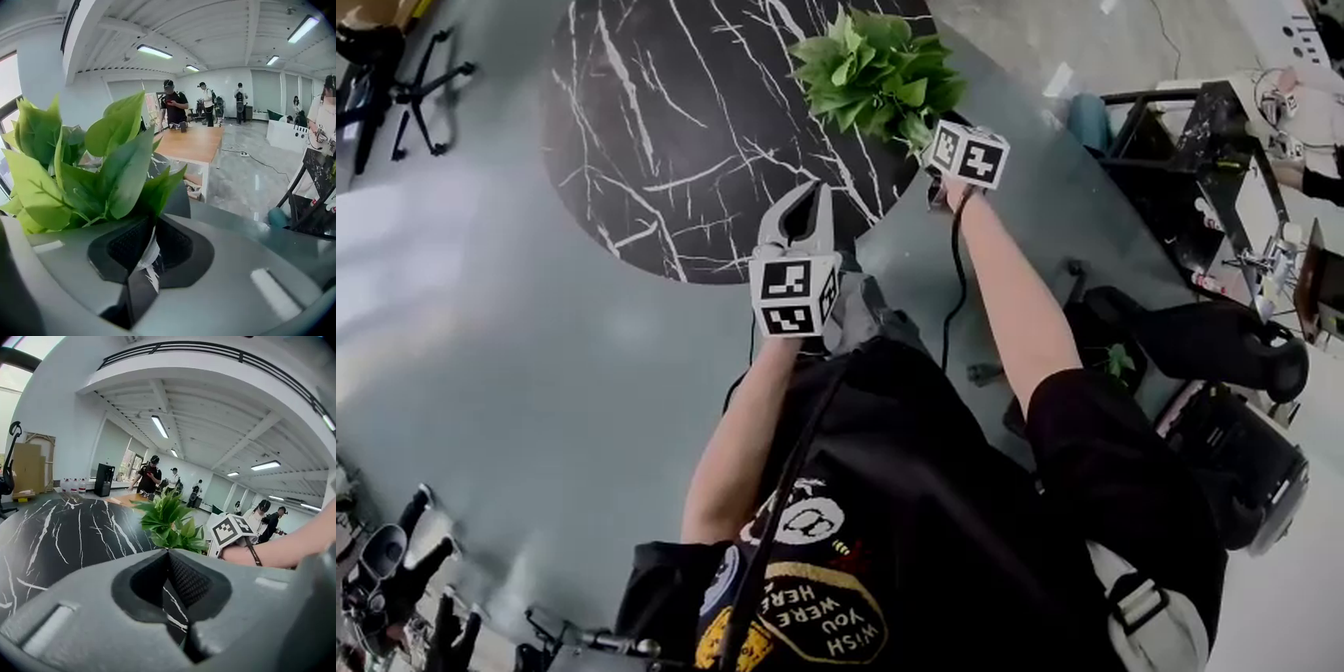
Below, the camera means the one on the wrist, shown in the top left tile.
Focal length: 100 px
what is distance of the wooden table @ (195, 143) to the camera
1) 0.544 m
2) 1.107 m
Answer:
2)
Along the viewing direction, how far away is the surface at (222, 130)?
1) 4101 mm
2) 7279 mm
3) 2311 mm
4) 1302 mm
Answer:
4)
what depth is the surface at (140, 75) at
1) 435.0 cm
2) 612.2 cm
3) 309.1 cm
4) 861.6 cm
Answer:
3)
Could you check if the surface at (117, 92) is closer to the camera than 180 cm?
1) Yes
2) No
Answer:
2)
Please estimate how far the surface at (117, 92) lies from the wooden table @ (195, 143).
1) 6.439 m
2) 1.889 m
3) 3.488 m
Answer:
3)
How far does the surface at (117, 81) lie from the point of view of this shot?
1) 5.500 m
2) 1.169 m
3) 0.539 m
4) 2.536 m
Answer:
4)
